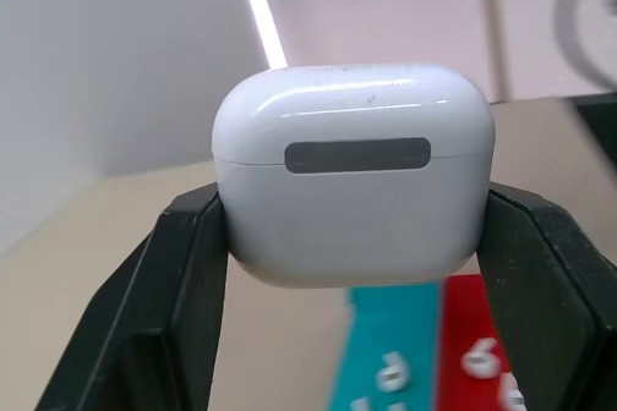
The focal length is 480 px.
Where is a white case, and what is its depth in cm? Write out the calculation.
Location: (354, 168)
Edges: (218, 180), (488, 171)
Apparent size = sqrt((488 - 218)^2 + (180 - 171)^2) = 270 px
True size: about 4.9 cm
Distance = focal length * true size / apparent size = 480 * 4.9 / 270 = 8.7 cm
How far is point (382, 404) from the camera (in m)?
0.29
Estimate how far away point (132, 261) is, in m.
0.07
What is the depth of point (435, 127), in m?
0.08
